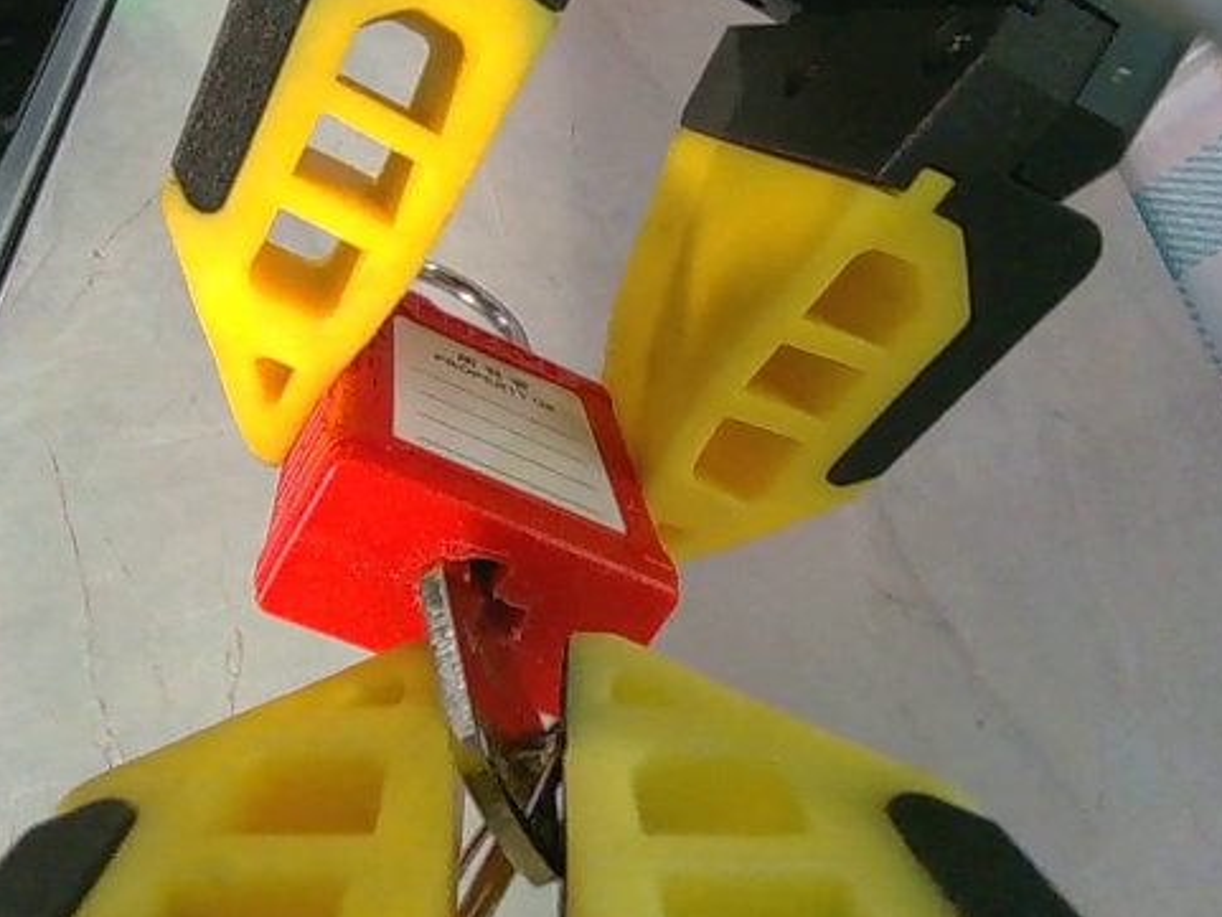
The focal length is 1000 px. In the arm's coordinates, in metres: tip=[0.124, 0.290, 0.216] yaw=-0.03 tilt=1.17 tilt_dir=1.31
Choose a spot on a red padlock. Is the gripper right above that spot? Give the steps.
Red padlock: pixel (450, 450)
Where the gripper would land: (509, 697)
Error right in the picture ≈ -0.009 m
Error up in the picture ≈ 0.022 m
Picture right, in the arm's axes = (cos(yaw), sin(yaw)) = (cos(-0.03), sin(-0.03)) = (1.000, -0.030)
Picture up, in the arm's axes = (-sin(yaw), cos(yaw)) = (0.030, 1.000)
Move = error right · picture right + error up · picture up = -0.009 · (1.000, -0.030) + 0.022 · (0.030, 1.000) = (-0.008, 0.022) m
Goal = tip + move = (0.124, 0.290) + (-0.008, 0.022) = (0.116, 0.312) m
Length of the move = √((-0.008)² + 0.022²) = 0.023 m
Lined up (within 0.02 m)? 0.023 ≥ 0.02, so no
